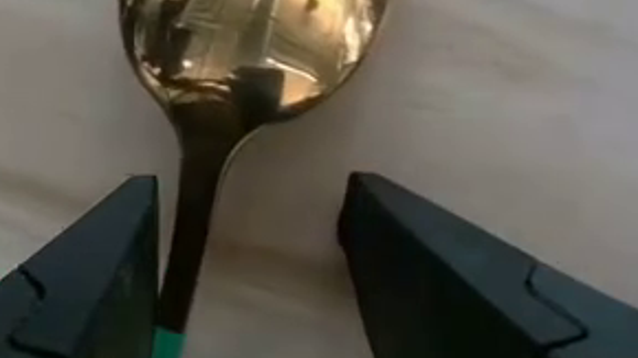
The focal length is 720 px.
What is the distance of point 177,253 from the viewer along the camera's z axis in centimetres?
10.3

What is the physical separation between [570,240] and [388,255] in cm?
2.9

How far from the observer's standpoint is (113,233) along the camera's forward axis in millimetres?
82

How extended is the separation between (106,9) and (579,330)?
0.083 meters

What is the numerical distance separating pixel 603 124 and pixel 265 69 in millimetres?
49

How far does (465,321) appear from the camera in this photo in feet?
0.249

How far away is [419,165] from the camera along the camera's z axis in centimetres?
10.9

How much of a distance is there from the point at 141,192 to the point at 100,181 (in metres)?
0.017

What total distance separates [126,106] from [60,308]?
0.052 metres

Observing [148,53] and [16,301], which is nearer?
[16,301]

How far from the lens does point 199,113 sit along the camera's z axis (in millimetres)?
101

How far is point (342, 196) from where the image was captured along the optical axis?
0.357ft

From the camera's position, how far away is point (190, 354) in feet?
0.352

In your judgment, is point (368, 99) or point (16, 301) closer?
point (16, 301)

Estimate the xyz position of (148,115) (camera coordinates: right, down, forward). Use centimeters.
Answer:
(-2.7, -1.0, 11.1)

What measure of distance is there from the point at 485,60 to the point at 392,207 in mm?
30

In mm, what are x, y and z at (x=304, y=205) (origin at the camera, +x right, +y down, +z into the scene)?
(-3, 4, 109)

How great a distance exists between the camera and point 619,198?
10.8cm

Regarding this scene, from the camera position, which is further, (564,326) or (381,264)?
(381,264)

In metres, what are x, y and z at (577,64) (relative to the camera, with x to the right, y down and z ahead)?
(0.037, -0.017, 0.110)

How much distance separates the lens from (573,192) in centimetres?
10.9
